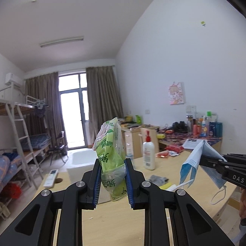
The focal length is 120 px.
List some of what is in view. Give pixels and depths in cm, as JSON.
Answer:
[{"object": "wooden table", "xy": [111, 217], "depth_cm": 25.9}, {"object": "mask", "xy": [195, 161], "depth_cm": 12.3}, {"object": "green plastic tissue pack", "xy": [110, 147], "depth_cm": 10.4}, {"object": "remote", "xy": [51, 178], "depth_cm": 45.6}]

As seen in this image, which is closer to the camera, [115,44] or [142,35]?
[142,35]

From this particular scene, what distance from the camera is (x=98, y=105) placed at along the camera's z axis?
3.659 meters

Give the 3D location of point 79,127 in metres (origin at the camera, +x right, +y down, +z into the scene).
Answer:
(-1.444, 0.144, 3.701)

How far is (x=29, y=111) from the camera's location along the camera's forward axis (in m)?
2.389

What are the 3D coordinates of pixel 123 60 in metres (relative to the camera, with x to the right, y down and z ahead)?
(0.059, -1.850, 3.108)

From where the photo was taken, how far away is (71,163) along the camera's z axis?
12.80 inches

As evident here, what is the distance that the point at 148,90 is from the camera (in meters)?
2.212

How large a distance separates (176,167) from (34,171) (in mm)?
2071

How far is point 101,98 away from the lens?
3700 mm

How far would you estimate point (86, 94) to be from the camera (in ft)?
11.755

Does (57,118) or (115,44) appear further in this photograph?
(57,118)

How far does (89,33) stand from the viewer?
86.42 inches

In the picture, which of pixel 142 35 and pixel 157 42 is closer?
pixel 157 42

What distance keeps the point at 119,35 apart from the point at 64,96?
8.517ft

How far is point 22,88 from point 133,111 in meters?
3.704

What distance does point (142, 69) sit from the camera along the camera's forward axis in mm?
2254

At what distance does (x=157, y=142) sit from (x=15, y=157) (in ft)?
6.439
